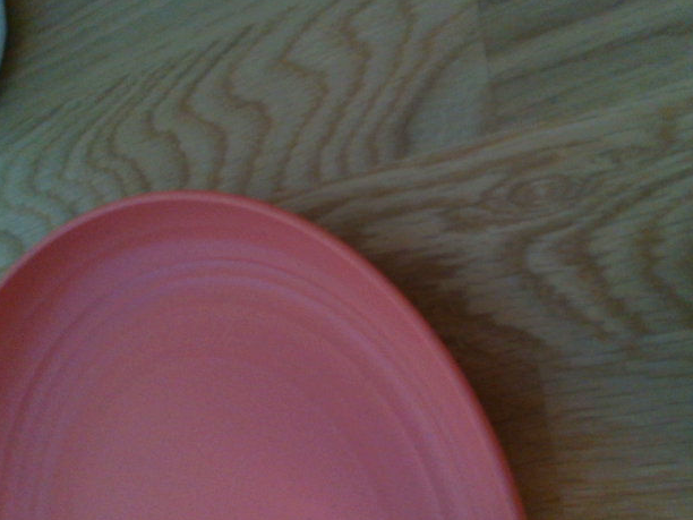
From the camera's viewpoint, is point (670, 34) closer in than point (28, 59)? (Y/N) Y
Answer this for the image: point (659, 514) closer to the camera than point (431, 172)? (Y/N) Y
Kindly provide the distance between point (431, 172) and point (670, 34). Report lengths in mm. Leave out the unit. 60
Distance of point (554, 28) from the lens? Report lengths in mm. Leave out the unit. 160
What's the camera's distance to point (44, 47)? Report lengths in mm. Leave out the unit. 244
